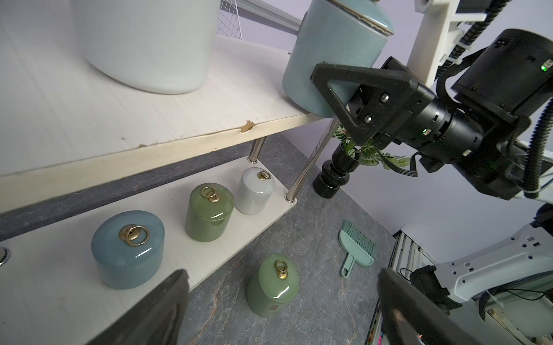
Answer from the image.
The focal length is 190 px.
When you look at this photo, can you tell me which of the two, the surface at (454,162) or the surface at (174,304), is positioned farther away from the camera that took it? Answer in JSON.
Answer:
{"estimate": "surface at (454,162)"}
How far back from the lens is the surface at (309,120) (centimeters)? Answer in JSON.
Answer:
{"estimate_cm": 23.2}
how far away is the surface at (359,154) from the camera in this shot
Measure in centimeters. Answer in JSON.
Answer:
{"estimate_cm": 57.0}
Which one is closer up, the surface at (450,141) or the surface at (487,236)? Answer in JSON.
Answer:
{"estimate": "surface at (450,141)"}
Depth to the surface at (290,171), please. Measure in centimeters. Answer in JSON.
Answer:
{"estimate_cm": 73.3}
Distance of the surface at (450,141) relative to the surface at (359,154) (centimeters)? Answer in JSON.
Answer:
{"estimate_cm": 37.5}
